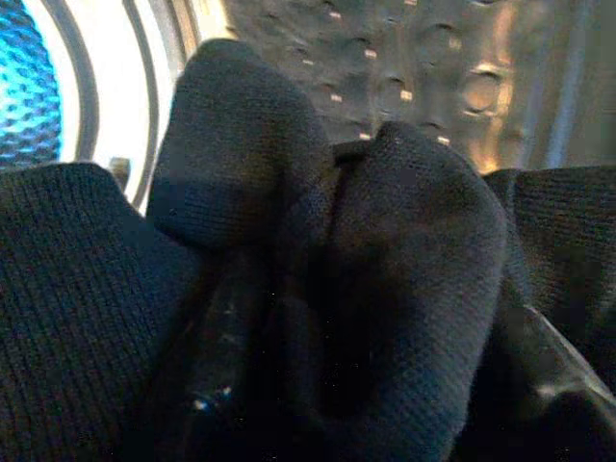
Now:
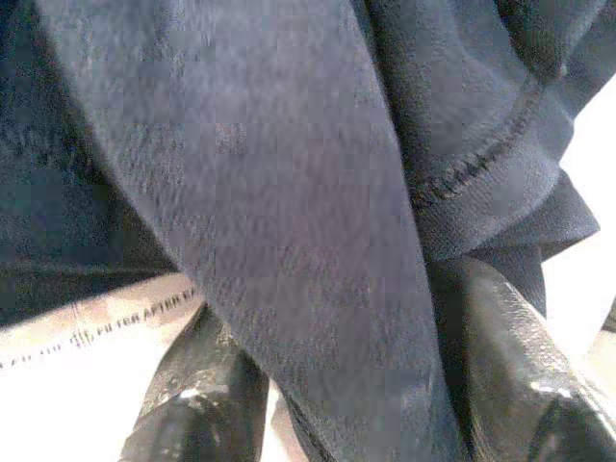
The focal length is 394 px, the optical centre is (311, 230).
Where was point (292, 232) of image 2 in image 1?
out of view
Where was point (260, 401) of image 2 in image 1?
on the gripper
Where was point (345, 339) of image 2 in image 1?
out of view
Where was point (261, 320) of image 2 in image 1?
out of view
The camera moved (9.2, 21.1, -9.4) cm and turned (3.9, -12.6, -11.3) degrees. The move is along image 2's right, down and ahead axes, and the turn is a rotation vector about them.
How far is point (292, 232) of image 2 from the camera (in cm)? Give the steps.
Match in image 1: out of view, so can't triangulate
Depth ≈ 5.5 cm
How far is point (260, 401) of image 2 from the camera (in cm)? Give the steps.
Match in image 1: it moves with the camera, so can't triangulate
Depth ≈ 6.4 cm
